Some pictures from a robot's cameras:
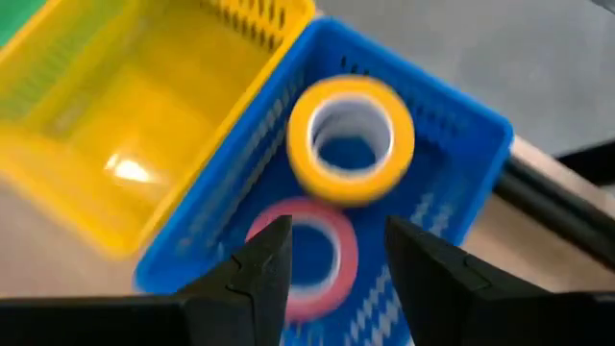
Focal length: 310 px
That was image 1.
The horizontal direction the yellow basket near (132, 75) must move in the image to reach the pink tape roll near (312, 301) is right.
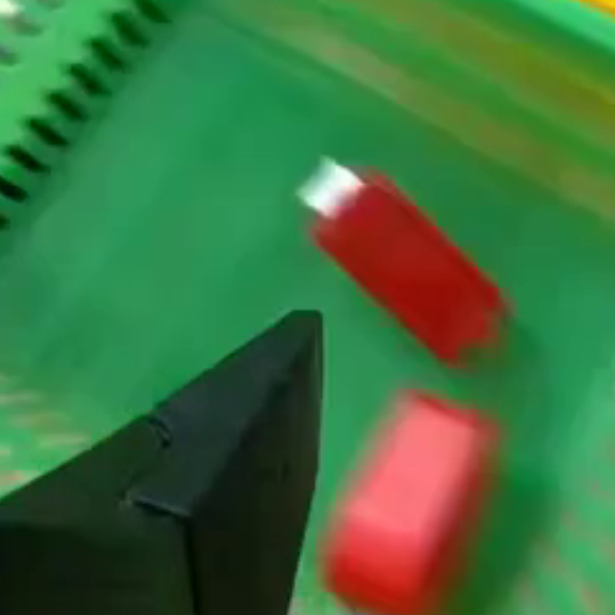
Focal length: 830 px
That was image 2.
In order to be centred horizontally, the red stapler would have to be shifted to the left.
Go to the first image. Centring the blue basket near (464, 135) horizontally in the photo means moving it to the left.
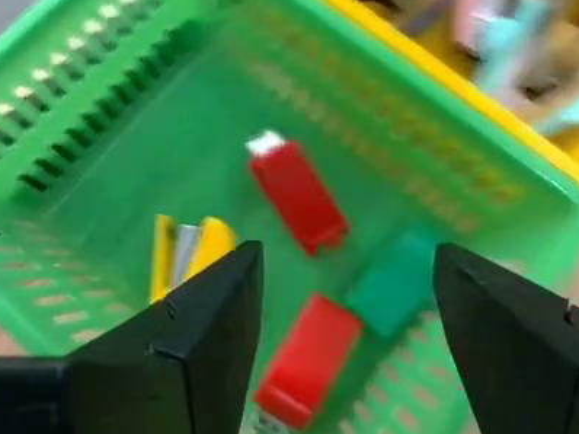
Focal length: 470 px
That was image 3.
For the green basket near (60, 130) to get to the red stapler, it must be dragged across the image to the right.
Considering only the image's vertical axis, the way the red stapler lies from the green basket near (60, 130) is down.
